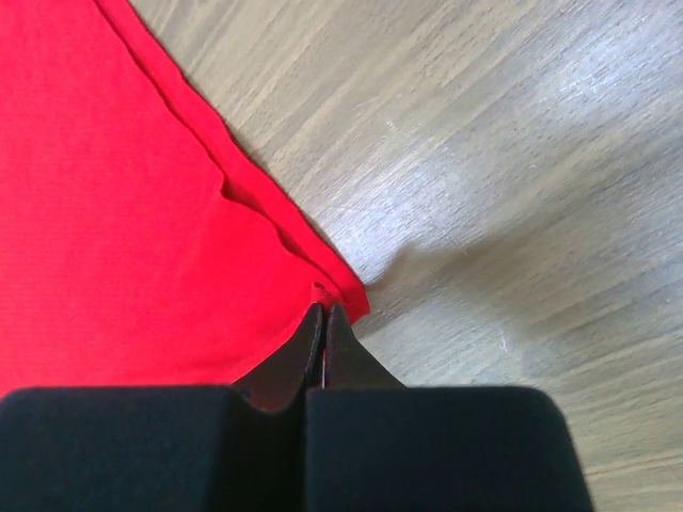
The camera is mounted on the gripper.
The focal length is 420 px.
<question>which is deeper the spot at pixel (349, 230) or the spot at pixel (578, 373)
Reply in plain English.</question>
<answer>As for the spot at pixel (349, 230) and the spot at pixel (578, 373), the farther away is the spot at pixel (349, 230).</answer>
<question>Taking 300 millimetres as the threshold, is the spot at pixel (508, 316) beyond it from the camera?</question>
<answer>no</answer>
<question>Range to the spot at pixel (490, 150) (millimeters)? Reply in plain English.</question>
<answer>Relative to the camera, the spot at pixel (490, 150) sits at a depth of 146 millimetres.</answer>
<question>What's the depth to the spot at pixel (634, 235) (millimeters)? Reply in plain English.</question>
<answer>Along the camera's viewing axis, the spot at pixel (634, 235) is 131 millimetres out.</answer>
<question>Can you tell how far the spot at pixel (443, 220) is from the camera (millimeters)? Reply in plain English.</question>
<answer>The spot at pixel (443, 220) has a depth from the camera of 160 millimetres.</answer>
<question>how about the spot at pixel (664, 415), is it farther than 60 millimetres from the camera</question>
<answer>yes</answer>
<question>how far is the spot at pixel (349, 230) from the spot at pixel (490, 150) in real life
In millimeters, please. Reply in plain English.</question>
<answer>The real-world distance between the spot at pixel (490, 150) and the spot at pixel (349, 230) is approximately 66 millimetres.</answer>
